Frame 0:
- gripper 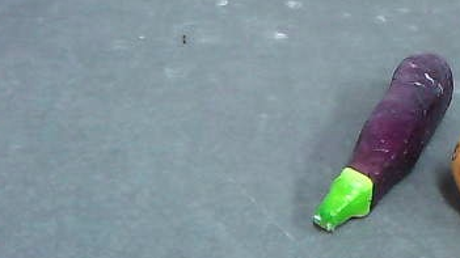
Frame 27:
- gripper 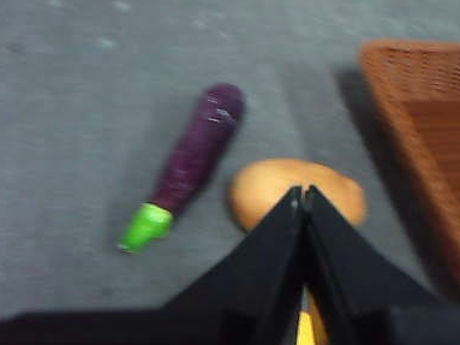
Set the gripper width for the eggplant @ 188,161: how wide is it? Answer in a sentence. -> For the eggplant @ 188,161, the width is 0.03 meters.
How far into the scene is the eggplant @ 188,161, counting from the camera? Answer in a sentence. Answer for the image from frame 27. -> The distance from the camera to the eggplant @ 188,161 is 0.39 meters.
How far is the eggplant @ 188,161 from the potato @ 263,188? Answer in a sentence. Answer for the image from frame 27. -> The eggplant @ 188,161 and the potato @ 263,188 are 0.06 meters apart.
